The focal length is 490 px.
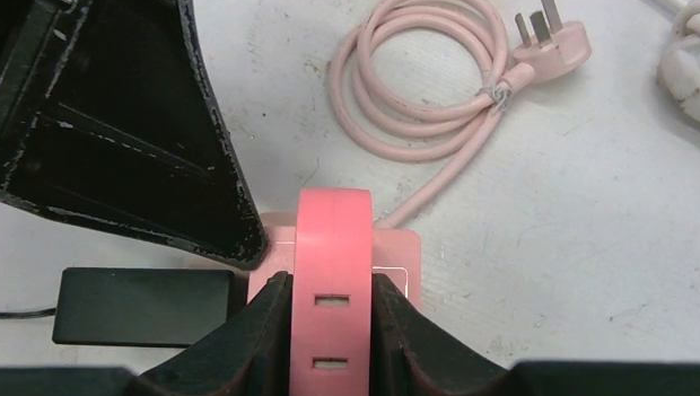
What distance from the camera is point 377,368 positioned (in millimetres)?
104

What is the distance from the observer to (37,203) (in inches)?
4.65

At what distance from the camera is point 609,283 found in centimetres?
24.6

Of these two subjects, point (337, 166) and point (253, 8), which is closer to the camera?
point (337, 166)

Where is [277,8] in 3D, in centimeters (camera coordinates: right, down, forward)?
(-4.4, -11.5, 30.1)

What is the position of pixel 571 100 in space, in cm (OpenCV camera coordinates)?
(12.3, -5.3, 27.6)

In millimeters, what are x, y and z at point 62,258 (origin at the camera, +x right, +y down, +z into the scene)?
(-158, 33, 262)

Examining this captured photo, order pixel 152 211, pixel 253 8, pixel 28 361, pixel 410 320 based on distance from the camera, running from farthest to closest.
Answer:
pixel 253 8
pixel 28 361
pixel 152 211
pixel 410 320

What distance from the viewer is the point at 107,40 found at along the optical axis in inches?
4.59

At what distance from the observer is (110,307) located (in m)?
0.181

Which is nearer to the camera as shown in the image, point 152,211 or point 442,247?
point 152,211

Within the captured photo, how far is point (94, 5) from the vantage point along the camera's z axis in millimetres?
109

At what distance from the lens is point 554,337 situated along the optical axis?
0.240m

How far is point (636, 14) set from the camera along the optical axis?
11.39 inches

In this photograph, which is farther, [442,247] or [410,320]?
[442,247]

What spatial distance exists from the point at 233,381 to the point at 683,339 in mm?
252

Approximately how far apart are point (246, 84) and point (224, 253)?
0.517ft

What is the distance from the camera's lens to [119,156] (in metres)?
0.128

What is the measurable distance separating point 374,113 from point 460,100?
0.162 feet

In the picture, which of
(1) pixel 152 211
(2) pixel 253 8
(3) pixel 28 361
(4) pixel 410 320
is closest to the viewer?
(4) pixel 410 320

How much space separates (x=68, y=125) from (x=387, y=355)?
0.094 meters

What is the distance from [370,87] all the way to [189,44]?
0.544 ft

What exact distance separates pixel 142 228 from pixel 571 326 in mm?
206
